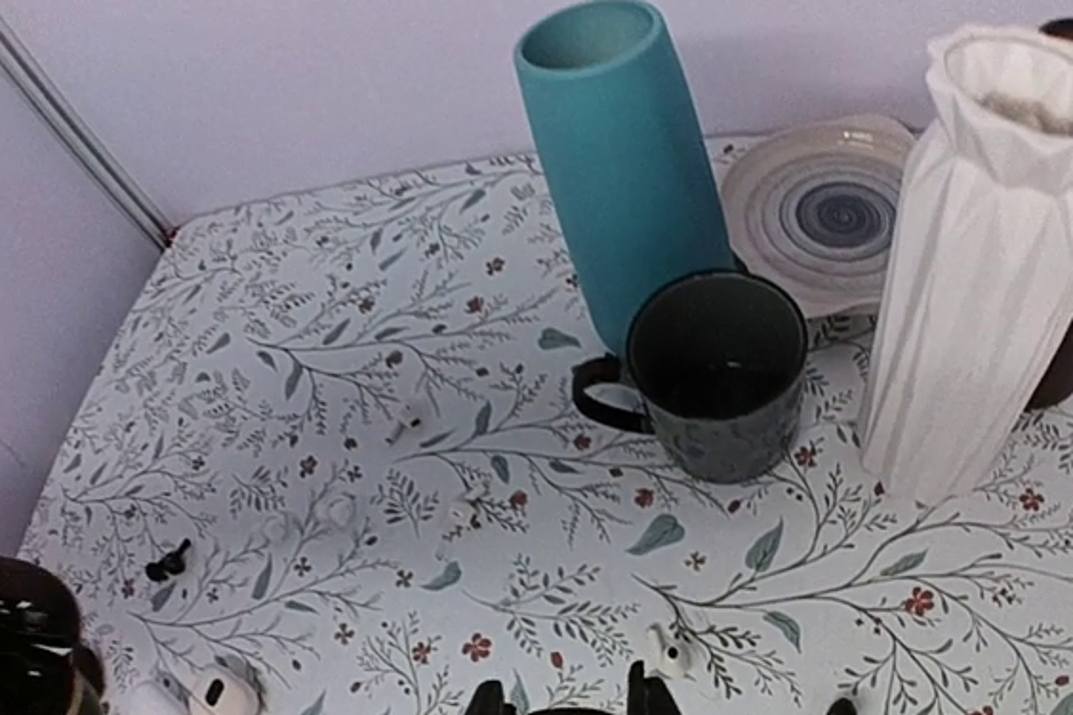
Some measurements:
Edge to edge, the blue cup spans 80 mm.
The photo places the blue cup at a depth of 283 mm.
